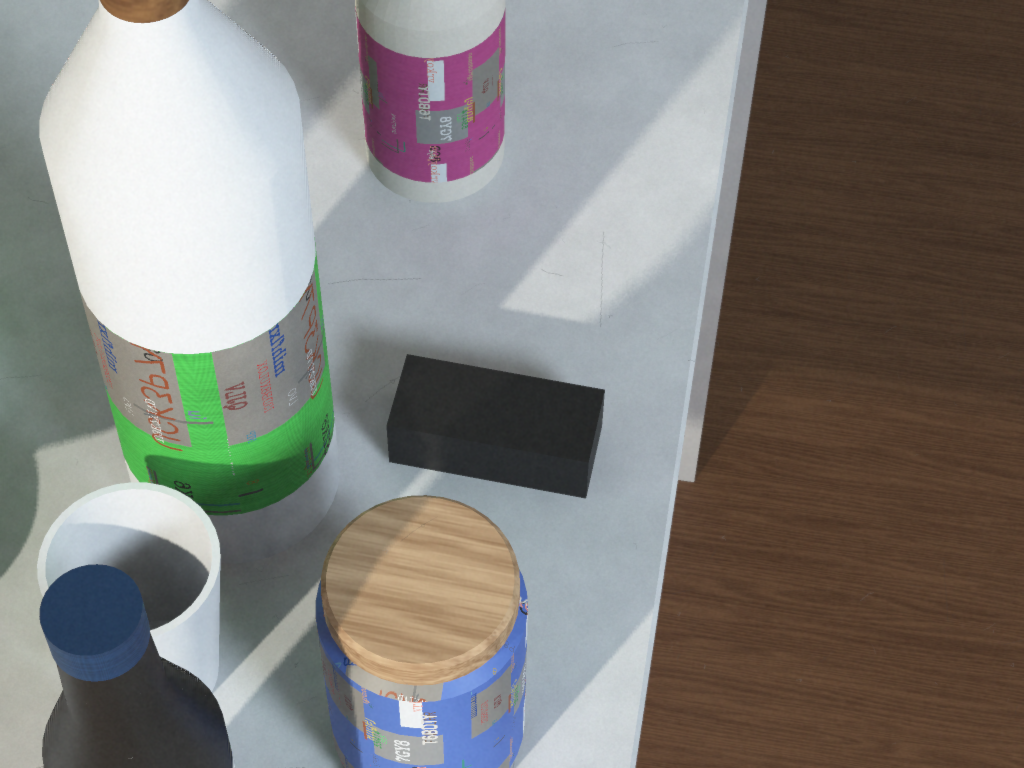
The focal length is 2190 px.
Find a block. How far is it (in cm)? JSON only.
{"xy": [495, 425], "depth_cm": 91.5}
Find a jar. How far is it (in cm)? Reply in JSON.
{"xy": [423, 638], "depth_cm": 75.5}
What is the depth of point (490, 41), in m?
0.944
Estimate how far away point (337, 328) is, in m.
0.977
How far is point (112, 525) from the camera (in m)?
0.838
